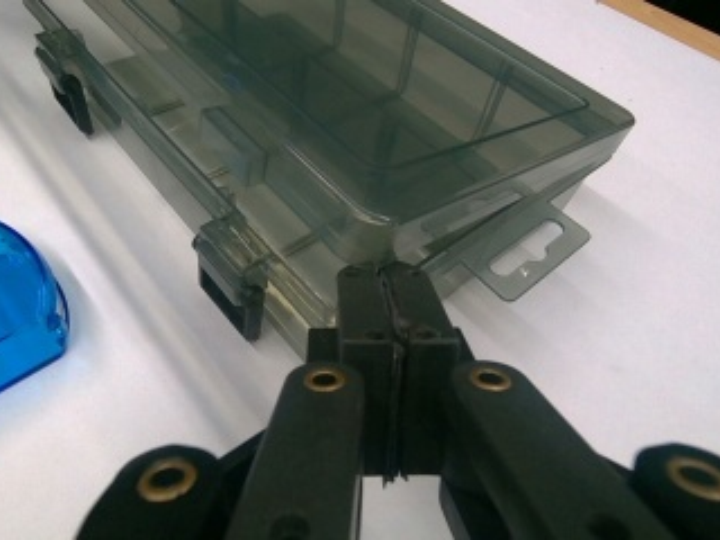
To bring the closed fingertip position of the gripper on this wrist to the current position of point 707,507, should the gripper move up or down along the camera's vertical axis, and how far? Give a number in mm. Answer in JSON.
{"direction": "down", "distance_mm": 17}

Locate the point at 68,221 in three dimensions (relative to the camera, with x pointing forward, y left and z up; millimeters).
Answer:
(168, 103, 17)

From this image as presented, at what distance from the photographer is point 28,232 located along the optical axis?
162 mm

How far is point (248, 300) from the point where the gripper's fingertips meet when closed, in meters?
0.04

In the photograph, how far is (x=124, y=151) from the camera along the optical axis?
0.630ft

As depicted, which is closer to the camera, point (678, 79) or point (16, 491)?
point (16, 491)

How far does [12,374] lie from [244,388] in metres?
0.06

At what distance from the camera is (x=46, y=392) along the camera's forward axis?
0.13m

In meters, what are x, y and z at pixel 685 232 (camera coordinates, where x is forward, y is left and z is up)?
(0.210, -0.136, 0.016)

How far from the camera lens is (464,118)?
0.21 m

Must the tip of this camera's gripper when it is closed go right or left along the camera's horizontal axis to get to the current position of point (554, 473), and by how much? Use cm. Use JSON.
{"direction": "right", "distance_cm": 1.8}

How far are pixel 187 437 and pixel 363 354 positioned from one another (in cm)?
8.0

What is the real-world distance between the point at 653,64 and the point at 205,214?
0.29m

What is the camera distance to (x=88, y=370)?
0.14m

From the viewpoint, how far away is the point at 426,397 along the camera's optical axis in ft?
0.25

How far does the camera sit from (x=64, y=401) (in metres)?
0.13

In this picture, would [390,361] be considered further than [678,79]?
No

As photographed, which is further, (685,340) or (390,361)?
(685,340)

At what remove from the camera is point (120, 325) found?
14.7 cm

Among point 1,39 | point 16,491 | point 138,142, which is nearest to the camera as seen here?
point 16,491

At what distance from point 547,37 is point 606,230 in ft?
0.52

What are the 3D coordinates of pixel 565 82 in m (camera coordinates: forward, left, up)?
(0.181, -0.075, 0.068)

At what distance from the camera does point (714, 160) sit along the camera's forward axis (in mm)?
245

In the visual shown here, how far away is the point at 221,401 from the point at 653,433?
0.13m

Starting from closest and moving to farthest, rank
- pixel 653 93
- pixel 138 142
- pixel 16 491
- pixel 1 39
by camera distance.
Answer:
pixel 16 491
pixel 138 142
pixel 1 39
pixel 653 93

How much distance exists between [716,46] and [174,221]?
0.41m

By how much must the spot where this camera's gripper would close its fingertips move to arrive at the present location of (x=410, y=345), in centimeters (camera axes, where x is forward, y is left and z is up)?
(-3.8, -0.4, -0.5)
